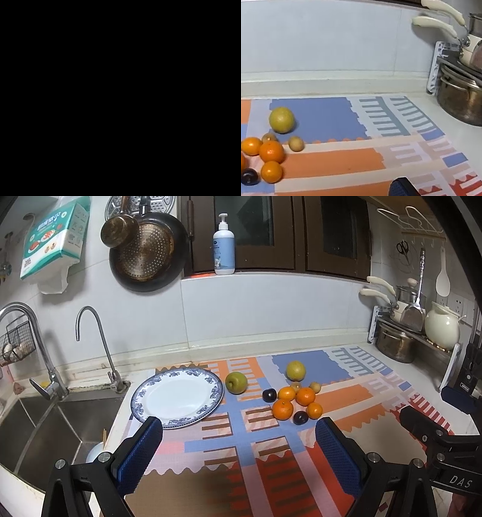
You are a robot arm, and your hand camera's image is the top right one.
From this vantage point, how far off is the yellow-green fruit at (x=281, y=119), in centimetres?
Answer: Depth: 39.7 centimetres.
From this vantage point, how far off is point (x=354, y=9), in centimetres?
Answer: Roughly 54.8 centimetres from the viewpoint.
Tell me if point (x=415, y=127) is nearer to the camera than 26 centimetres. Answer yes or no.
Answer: no
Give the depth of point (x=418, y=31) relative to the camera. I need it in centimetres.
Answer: 63.7 centimetres or so.
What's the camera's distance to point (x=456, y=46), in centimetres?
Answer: Roughly 66.2 centimetres from the viewpoint.
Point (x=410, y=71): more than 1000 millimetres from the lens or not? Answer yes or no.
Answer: no
